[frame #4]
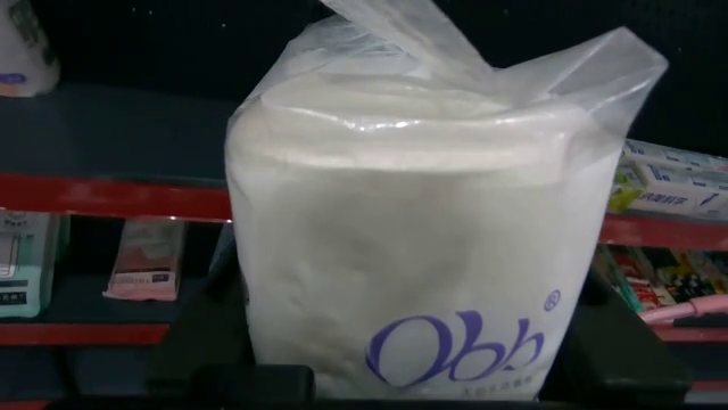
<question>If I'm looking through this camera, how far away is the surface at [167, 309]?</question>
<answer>68.3 cm</answer>
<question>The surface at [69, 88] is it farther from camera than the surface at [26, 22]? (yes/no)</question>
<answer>yes</answer>
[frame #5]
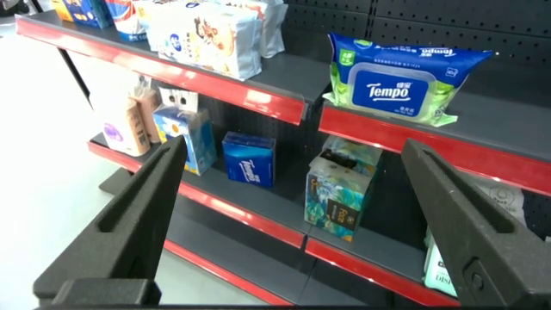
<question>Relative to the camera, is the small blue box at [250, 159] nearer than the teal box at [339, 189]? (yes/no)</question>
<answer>no</answer>
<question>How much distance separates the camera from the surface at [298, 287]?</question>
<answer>106.9 cm</answer>
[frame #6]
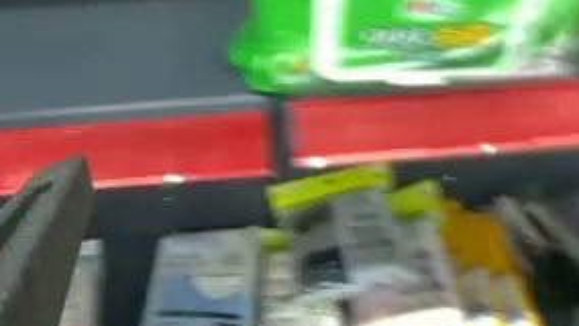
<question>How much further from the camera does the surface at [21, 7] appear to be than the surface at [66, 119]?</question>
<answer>9.8 cm</answer>
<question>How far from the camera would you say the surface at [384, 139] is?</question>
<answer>38.6 cm</answer>
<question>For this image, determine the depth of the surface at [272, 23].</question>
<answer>35.0 cm</answer>
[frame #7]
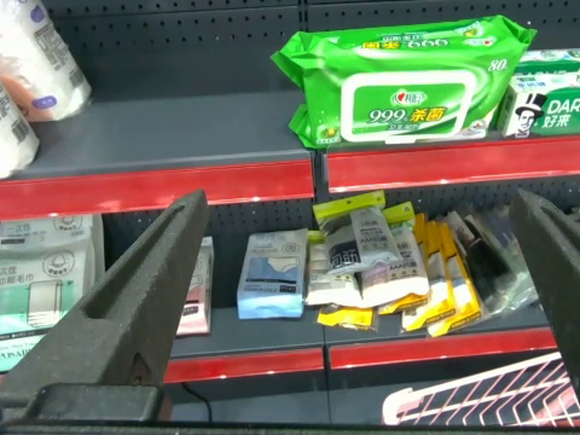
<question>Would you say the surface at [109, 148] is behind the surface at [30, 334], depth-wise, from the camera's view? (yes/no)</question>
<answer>no</answer>
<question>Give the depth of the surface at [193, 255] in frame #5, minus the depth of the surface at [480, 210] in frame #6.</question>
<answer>39.2 cm</answer>
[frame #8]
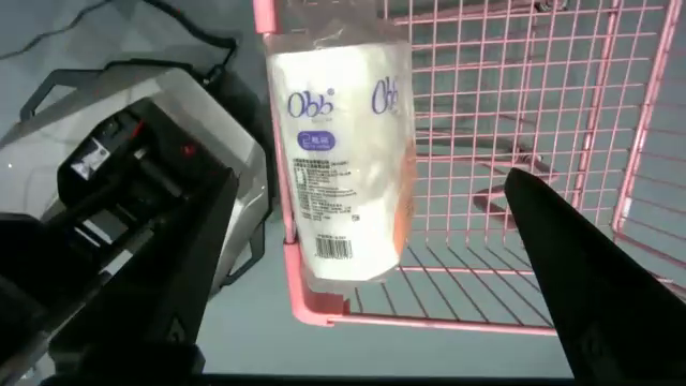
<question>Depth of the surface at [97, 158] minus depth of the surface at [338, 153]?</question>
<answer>58.7 cm</answer>
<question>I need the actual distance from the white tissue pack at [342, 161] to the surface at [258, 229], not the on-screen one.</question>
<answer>65.9 cm</answer>
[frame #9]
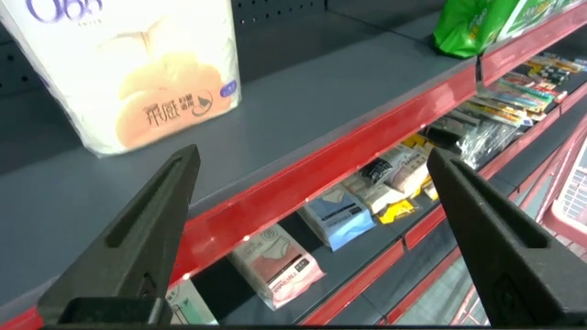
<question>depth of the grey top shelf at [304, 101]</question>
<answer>33.5 cm</answer>
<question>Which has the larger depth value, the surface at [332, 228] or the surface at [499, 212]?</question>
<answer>the surface at [332, 228]</answer>
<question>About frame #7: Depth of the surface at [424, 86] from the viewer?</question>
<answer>31.4 cm</answer>
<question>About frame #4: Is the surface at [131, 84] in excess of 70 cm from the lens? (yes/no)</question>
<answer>no</answer>
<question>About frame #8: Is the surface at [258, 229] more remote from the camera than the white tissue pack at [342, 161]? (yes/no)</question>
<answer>yes</answer>
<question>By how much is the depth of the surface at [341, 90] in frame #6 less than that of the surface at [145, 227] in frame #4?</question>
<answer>34.5 cm</answer>
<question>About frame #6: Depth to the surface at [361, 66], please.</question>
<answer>36.1 cm</answer>
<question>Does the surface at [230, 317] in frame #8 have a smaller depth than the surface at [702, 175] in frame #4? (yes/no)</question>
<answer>no</answer>
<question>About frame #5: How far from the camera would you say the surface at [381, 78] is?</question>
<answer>39.9 cm</answer>
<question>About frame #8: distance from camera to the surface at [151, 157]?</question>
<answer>78.9 cm</answer>
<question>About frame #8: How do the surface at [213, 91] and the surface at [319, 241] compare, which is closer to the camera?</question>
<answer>the surface at [319, 241]</answer>
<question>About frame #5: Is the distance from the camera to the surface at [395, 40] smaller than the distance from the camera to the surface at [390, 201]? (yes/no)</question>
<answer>yes</answer>
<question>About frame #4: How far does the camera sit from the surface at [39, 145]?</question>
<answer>36.5 cm</answer>
